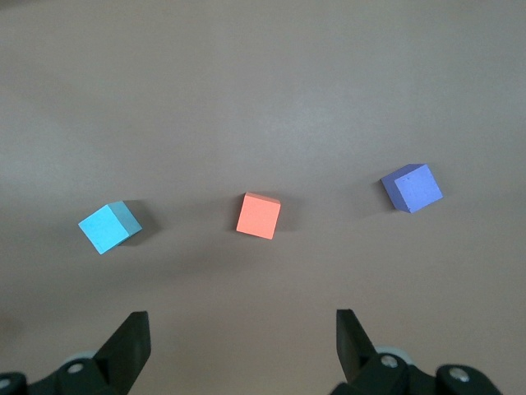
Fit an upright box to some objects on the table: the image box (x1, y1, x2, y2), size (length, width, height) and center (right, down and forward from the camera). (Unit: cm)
- light blue cube: [79, 201, 142, 254], [6.7, 6.2, 6.4], [-24.7, 4.5, 53.2] cm
- light blue cube: [381, 164, 443, 213], [6.9, 6.8, 5.9], [24.1, -1.8, 53.1] cm

